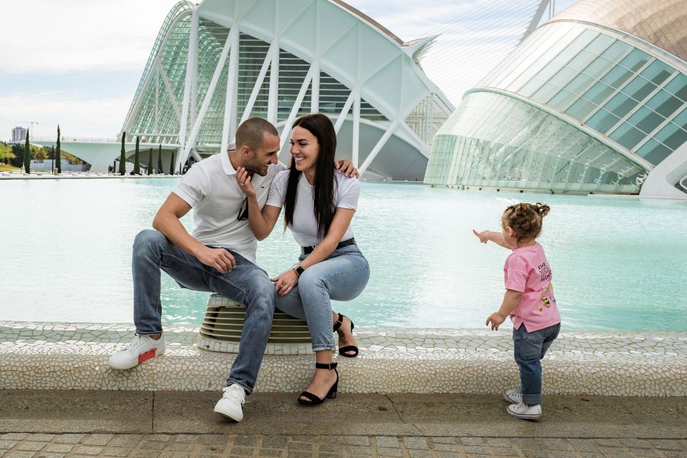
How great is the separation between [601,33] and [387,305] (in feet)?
81.4

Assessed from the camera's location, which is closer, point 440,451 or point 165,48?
point 440,451

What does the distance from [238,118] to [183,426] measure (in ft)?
198

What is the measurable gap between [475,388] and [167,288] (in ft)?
12.5

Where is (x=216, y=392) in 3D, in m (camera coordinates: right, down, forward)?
(-0.55, 0.71, 2.98)

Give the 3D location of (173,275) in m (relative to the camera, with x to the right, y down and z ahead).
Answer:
(-0.81, 0.22, 3.25)

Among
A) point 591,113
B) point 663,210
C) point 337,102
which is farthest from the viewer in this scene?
point 337,102

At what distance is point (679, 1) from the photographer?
29922 mm

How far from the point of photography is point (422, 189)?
3478cm

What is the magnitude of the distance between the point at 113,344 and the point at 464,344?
1680 mm

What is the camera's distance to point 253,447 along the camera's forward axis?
238 cm

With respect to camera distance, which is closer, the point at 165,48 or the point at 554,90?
the point at 554,90

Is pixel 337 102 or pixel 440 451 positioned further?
pixel 337 102

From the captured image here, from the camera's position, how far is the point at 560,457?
2371 millimetres

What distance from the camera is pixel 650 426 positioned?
2648 mm

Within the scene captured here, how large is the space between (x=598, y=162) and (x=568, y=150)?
4.12ft

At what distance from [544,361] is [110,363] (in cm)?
189

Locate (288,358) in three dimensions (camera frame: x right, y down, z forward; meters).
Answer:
(-0.25, 0.59, 3.12)

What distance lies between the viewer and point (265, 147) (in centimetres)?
317

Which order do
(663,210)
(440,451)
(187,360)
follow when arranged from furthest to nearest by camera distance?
(663,210) → (187,360) → (440,451)

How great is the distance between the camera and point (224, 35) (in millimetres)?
59938

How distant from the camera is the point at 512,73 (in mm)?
29328

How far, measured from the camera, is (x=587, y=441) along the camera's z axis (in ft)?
8.22
